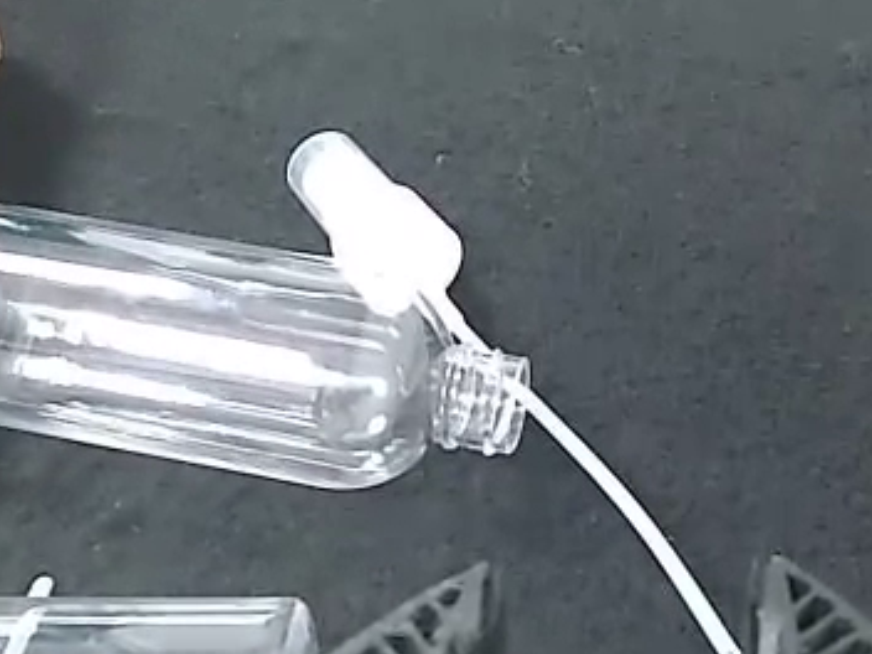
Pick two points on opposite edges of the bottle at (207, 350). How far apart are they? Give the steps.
Real span ~ 4.2 cm
Opposite edges: (187, 459), (228, 243)
Apparent span = sqrt((228 - 187)**2 + (459 - 243)**2) = 220 px
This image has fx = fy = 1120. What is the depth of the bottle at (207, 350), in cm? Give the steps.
Distance from the camera = focal length * real span / apparent span = 1120 * 4.2 / 220 = 21.4 cm
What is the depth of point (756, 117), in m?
0.274
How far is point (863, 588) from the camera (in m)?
0.205
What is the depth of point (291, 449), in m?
0.205
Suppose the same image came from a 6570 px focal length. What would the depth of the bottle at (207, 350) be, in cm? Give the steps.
Distance from the camera = focal length * real span / apparent span = 6570 * 4.2 / 220 = 125.4 cm
